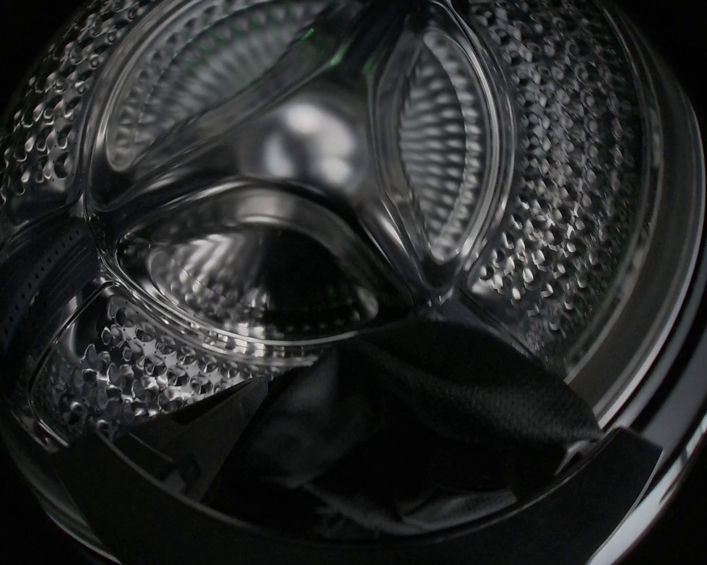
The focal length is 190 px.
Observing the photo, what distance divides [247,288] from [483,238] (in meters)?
0.318

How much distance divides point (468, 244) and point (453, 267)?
0.144 feet

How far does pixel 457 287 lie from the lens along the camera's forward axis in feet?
0.873

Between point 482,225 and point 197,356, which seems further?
point 482,225

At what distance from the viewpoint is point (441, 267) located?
0.254 metres

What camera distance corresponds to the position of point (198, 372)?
0.542 ft

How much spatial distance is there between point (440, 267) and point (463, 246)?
53 mm

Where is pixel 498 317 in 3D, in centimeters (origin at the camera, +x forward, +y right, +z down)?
(20.3, 18.2, 4.5)

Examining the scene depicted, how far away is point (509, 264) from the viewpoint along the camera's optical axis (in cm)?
20.5

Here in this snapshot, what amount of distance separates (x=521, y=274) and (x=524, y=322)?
0.191ft

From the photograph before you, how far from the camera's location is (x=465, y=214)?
0.249 meters

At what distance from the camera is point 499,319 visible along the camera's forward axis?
20.1 cm

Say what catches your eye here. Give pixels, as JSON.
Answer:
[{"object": "dark garment", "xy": [470, 390]}]

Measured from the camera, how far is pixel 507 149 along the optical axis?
0.176 meters

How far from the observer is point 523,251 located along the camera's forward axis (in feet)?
0.620

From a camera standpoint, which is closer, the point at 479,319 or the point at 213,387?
the point at 213,387

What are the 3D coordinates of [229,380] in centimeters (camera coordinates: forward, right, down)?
(18.3, -14.5, 11.6)
